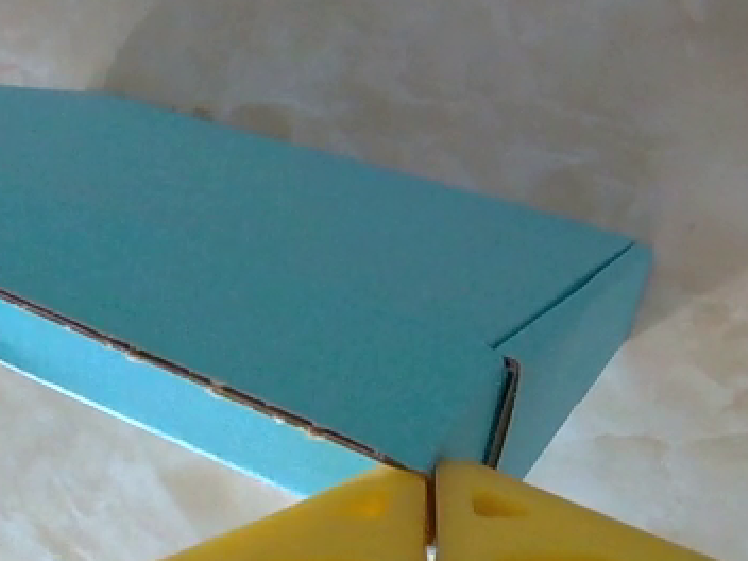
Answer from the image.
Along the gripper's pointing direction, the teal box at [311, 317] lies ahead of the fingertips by 2.8 centimetres.
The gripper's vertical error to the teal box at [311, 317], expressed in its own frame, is 0.6 centimetres up.
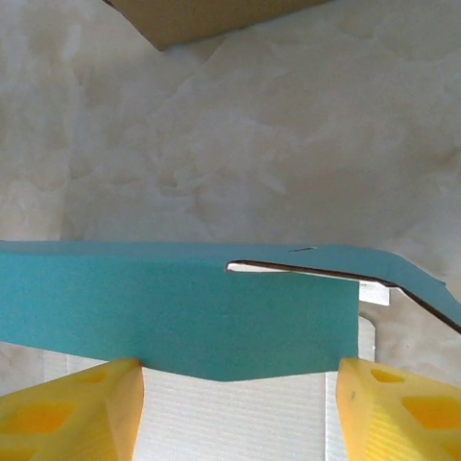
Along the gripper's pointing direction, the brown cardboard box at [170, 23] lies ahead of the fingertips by 16.3 centimetres.
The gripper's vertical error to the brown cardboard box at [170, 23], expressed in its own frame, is 8.7 centimetres up.
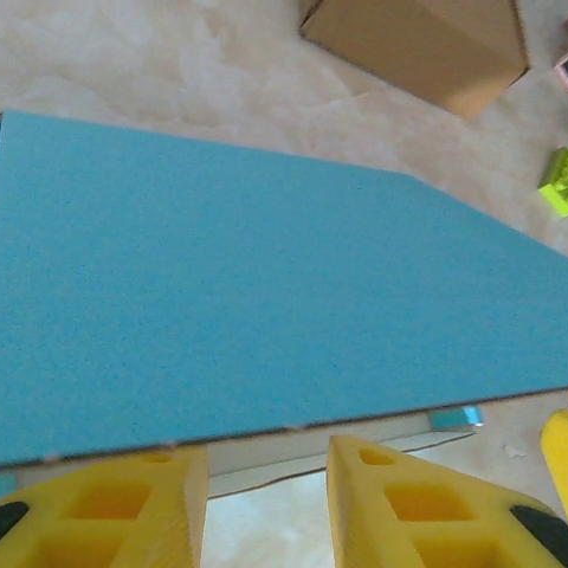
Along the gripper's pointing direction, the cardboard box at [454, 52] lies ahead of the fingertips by 26.4 centimetres.
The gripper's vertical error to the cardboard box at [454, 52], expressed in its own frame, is 7.8 centimetres up.
